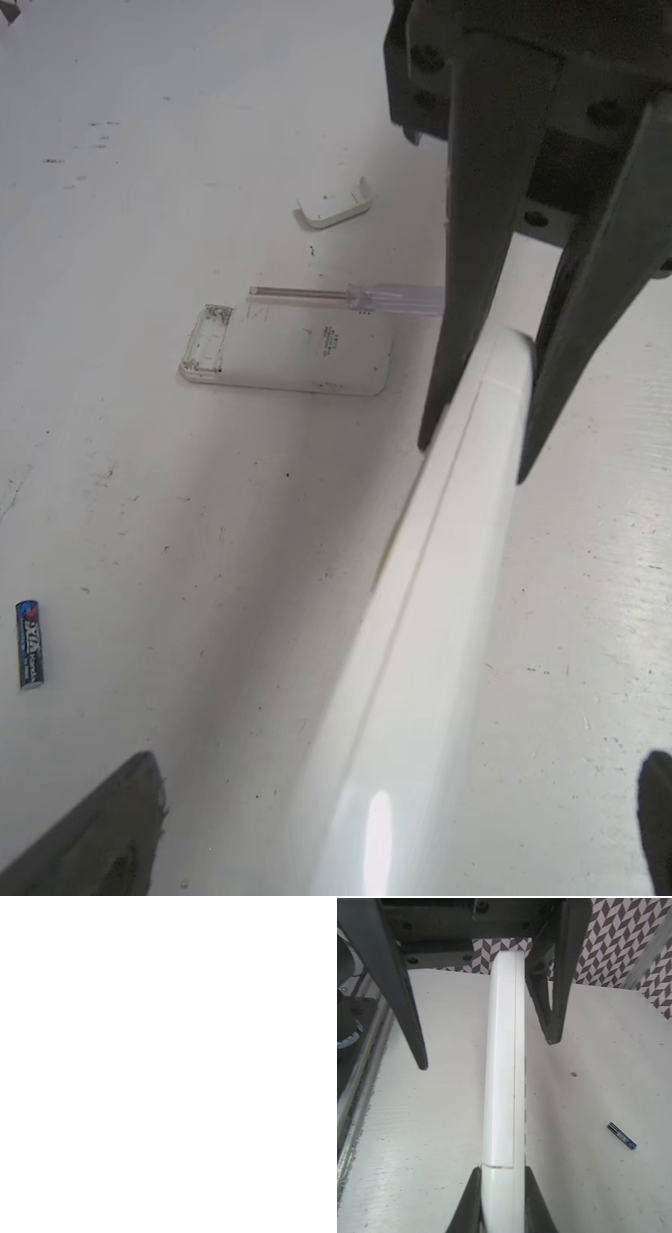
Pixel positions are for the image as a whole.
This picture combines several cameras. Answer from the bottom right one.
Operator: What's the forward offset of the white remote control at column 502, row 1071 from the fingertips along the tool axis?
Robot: 8 millimeters
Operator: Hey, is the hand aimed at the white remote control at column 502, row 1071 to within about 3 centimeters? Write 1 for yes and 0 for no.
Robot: 0
